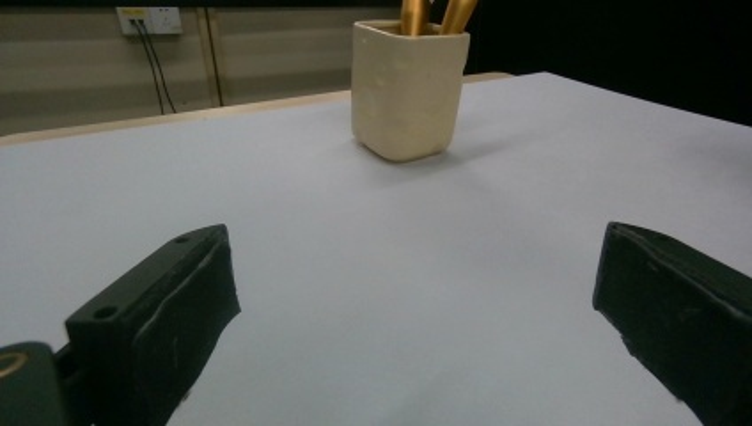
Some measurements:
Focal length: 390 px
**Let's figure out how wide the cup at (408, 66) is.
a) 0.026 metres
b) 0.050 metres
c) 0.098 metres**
c) 0.098 metres

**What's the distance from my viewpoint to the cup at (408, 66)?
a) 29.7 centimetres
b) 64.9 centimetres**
a) 29.7 centimetres

